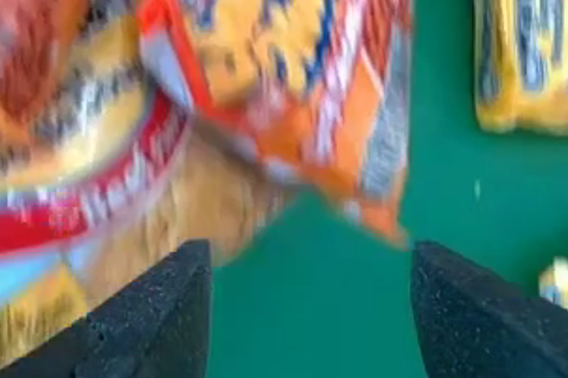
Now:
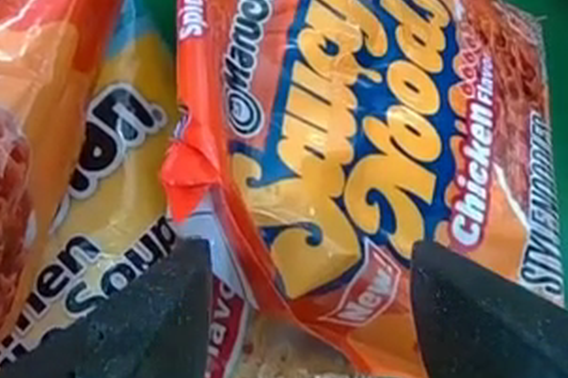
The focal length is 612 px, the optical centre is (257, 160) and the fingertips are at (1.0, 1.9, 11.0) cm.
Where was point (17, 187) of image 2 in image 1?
[51, 13]
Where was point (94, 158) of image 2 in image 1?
[94, 16]
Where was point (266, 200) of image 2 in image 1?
[203, 38]
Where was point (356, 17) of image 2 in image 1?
out of view
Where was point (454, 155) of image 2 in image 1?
[331, 37]
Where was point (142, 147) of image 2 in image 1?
[123, 16]
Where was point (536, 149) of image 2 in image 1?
[395, 48]
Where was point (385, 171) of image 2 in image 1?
[282, 36]
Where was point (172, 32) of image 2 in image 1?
out of view
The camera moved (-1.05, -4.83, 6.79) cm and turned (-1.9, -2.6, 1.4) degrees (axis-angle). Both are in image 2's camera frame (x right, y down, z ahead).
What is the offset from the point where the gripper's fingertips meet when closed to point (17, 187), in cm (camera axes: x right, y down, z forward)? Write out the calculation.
Same point in image 1: (51, 13)
Lens distortion: small
With the camera's turn undone = (51, 13) rotated by (1.9, 2.6, -1.4) degrees = (76, -2)
Disparity in y = -2 − 187 = -189 px
Pixels from centre = -2 − 160 = -162 px
Depth = (focal length × move down − pixels from centre × move ahead) / disparity = (612 × (-4.83) − (-162) × 6.79) / (-189) = (-2955.96 − (-1099.98)) / (-189) = -1855.98 / (-189) = 9.8 cm
Right of the camera = (x − centre x) × depth / focal length = (17 − 257) × 9.8 / 612 = -3.8 cm
Down from the camera = (y − centre y) × depth / focal length = (187 − 160) × 9.8 / 612 = 0.4 cm
Offset = (right, down, depth) − fingertips = (-3.8, 0.4, 9.8) − (1.0, 1.9, 11.0) = (-4.8, -1.5, -1.2) cm
Between the fingers? maybe
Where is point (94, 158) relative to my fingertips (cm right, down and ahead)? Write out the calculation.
Same point in image 1: (94, 16)
Lens distortion: small
With the camera's turn undone = (94, 16) rotated by (1.9, 2.6, -1.4) degrees = (119, 0)
Disparity in y = 0 − 158 = -158 px
Pixels from centre = 0 − 160 = -160 px
Depth = (focal length × move down − pixels from centre × move ahead) / disparity = (612 × (-4.83) − (-160) × 6.79) / (-158) = (-2955.96 − (-1086.4)) / (-158) = -1869.56 / (-158) = 11.8 cm
Right of the camera = (x − centre x) × depth / focal length = (94 − 257) × 11.8 / 612 = -3.1 cm
Down from the camera = (y − centre y) × depth / focal length = (158 − 160) × 11.8 / 612 = 0.0 cm
Offset = (right, down, depth) − fingertips = (-3.1, 0.0, 11.8) − (1.0, 1.9, 11.0) = (-4.1, -1.9, 0.8) cm
Between the fingers? maybe
